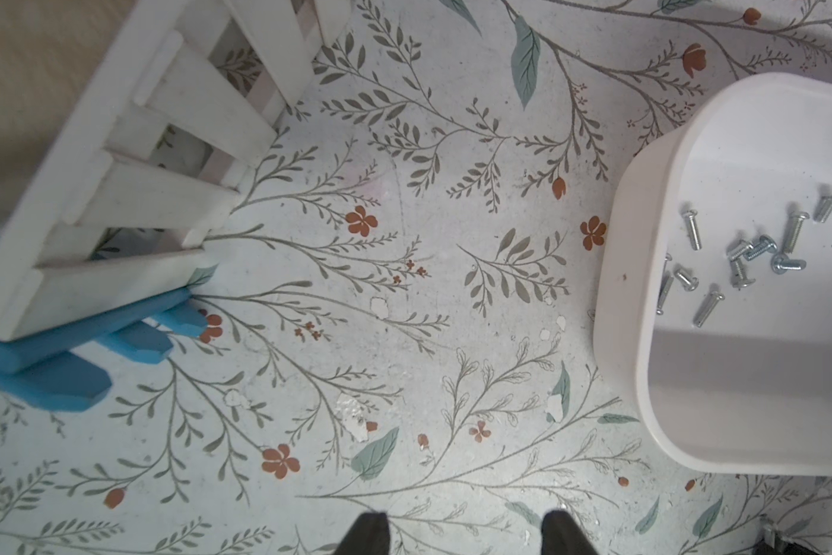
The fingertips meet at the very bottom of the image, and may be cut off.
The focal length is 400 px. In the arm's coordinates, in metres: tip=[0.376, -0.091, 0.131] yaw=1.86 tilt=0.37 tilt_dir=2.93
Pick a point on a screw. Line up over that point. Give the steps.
Screw: pixel (797, 216)
Going straight down, the gripper lands at: (430, 372)
Gap right in the picture ~ 0.219 m
Gap up in the picture ~ 0.079 m
Picture right, in the arm's axes = (cos(yaw), sin(yaw)) = (cos(1.86), sin(1.86)) = (-0.285, 0.958)
Picture up, in the arm's axes = (-sin(yaw), cos(yaw)) = (-0.958, -0.285)
Move = gap right * picture right + gap up * picture up = 0.219 * (-0.285, 0.958) + 0.079 * (-0.958, -0.285) = (-0.138, 0.187) m
New position = tip + move = (0.376, -0.091) + (-0.138, 0.187) = (0.238, 0.096) m
Distance to move = sqrt((-0.138)**2 + 0.187**2) = 0.232 m
Lined up to begin with (within 0.02 m)? 0.232 >= 0.02, so no
